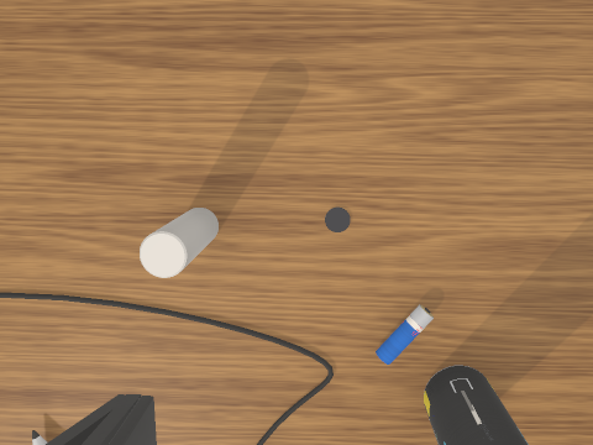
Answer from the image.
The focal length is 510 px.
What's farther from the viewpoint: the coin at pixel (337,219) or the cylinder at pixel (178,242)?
The coin is the more distant one.
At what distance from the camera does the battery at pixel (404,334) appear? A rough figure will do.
It's about 38 centimeters away.
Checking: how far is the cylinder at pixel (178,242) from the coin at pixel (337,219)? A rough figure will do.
It's about 13 centimeters.
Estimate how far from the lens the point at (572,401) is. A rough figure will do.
Its depth is about 39 centimeters.
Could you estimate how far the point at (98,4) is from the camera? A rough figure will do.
That's 36 centimeters.
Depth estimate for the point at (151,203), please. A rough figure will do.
Roughly 38 centimeters.
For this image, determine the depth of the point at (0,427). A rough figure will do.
Estimated at 42 centimeters.
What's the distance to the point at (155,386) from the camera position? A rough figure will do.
41 centimeters.
